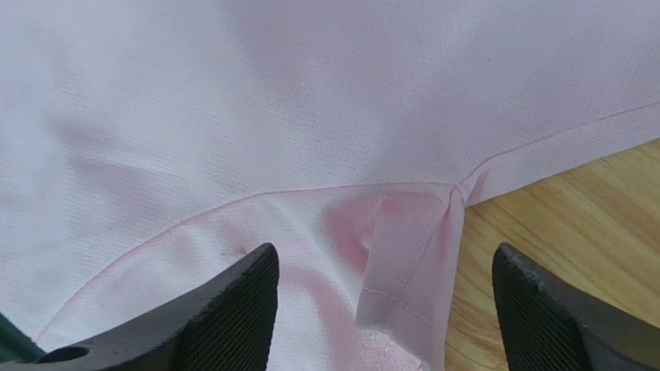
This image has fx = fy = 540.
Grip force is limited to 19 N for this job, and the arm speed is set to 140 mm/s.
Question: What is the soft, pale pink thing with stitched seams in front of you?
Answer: A piece of fabric, maybe clothing

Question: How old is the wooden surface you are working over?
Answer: I can't tell the age of the wooden surface from a photo.

Question: Check whether the distance from the camera to the spot at [402, 267] is below 3.4 in.
Answer: No.

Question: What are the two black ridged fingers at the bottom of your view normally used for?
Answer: They are normally used for gripping and holding things.

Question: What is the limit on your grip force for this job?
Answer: My grip force is limited to 19 N.

